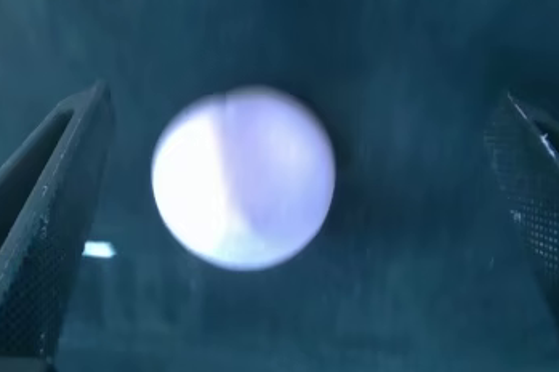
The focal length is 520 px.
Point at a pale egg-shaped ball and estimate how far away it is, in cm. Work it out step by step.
Position in the image: (242, 178)
Opposite edges: (156, 202), (333, 158)
Size in the image = sqrt((333 - 156)^2 + (202 - 158)^2) = 182 px
True size ≈ 6.7 cm
Distance from the camera = focal length * true size / size in the image = 520 * 6.7 / 182 = 19.1 cm
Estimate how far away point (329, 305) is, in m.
0.256
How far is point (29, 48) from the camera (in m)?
0.207
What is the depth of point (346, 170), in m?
0.226
